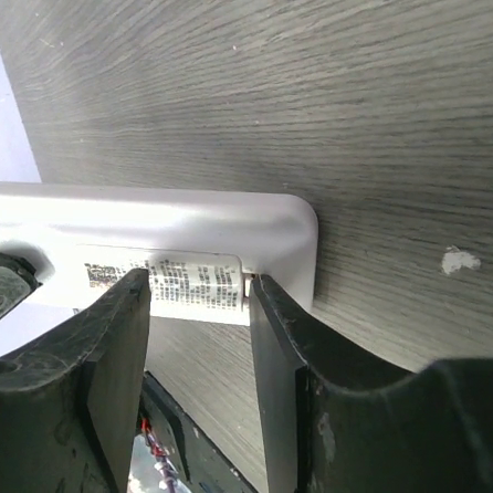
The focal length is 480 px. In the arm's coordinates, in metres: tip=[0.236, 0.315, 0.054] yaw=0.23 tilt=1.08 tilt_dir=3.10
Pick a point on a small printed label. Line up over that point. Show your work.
Small printed label: at (193, 278)
Going straight down, the gripper lands at: (204, 281)
Error right in the image ≈ -0.003 m
Error up in the image ≈ -0.001 m
Image right, in the arm's axes = (cos(yaw), sin(yaw)) = (cos(0.23), sin(0.23)) = (0.974, 0.228)
Image up, in the arm's axes = (-sin(yaw), cos(yaw)) = (-0.228, 0.974)
Move = error right × image right + error up × image up = -0.003 × (0.974, 0.228) + (-0.001) × (-0.228, 0.974) = (-0.003, -0.002) m
Target = tip + move = (0.236, 0.315) + (-0.003, -0.002) = (0.233, 0.313) m
Distance to move = √((-0.003)² + (-0.002)²) = 0.004 m
Lined up before moving (within 0.02 m)? 0.004 < 0.02, so yes
